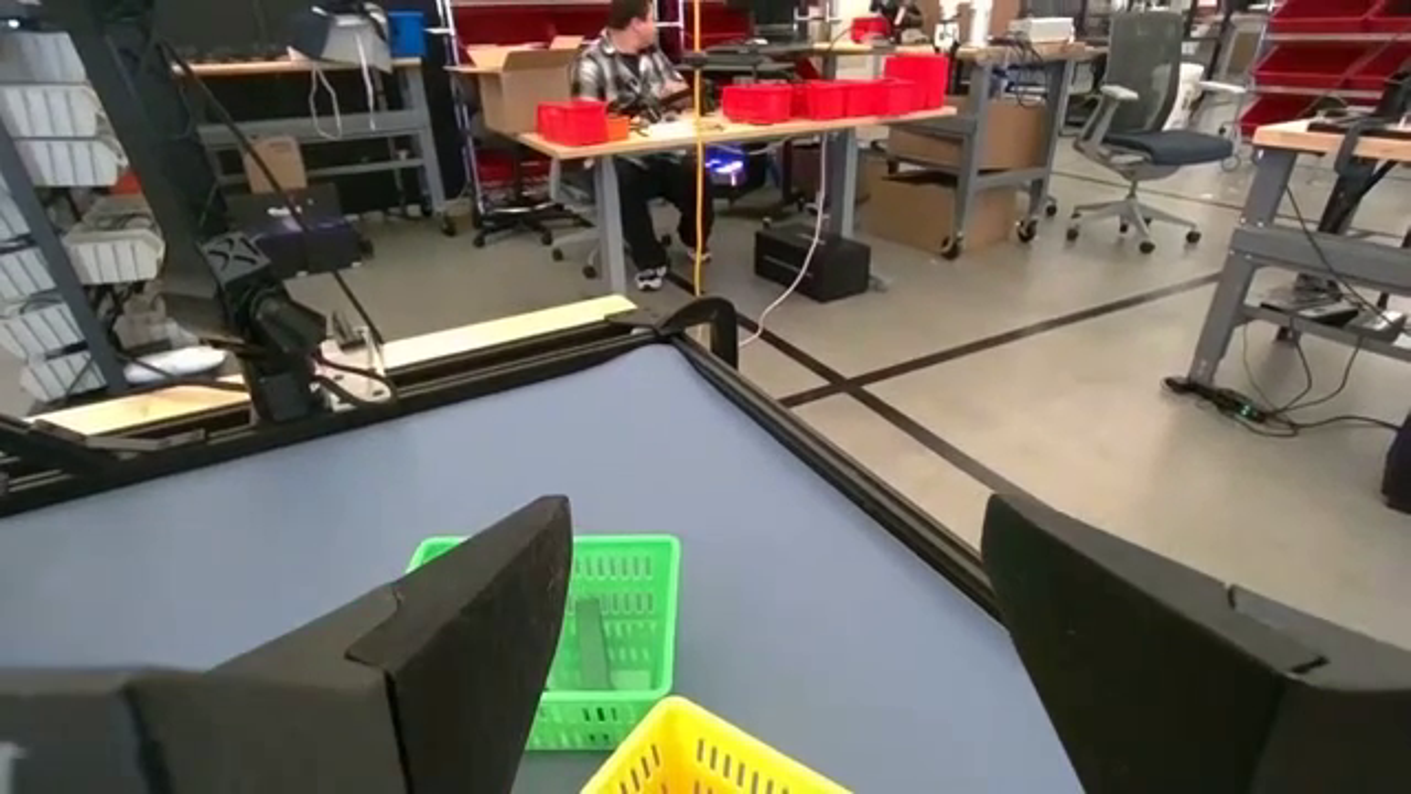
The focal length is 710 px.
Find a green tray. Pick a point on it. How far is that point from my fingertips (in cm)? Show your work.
Where the fingertips would meet: at (778, 521), depth ≈ 10.9 cm
Green tray: at (625, 563), depth ≈ 41.0 cm
Ahead = object depth − fingertip depth = 41.0 − 10.9 = 30.1 cm
Right of the fingertips ≈ -5.9 cm
Down from the fingertips ≈ 7.6 cm
Total distance = √(ahead² + right² + down²) = √(30.1² + (-5.9)² + 7.6²) = 31.6 cm
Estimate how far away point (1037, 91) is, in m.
3.53
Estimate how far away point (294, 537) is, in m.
0.50
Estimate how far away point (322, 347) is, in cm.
69.7
